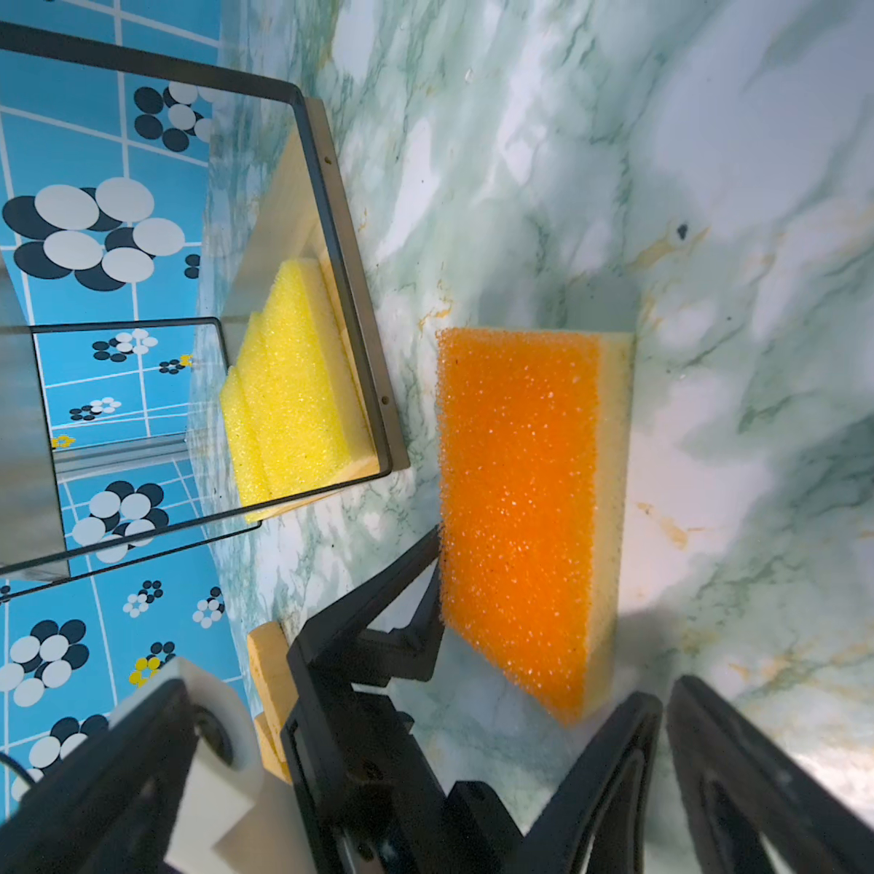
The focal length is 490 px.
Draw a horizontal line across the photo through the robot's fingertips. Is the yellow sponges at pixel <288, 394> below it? No.
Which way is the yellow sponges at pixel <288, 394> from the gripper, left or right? Pretty sure it's left.
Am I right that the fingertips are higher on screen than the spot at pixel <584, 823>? Yes.
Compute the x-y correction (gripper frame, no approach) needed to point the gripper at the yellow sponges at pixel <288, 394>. The gripper should go 8.0 cm left and 2.8 cm down.
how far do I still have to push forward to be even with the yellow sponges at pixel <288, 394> Looks like 20.7 cm.
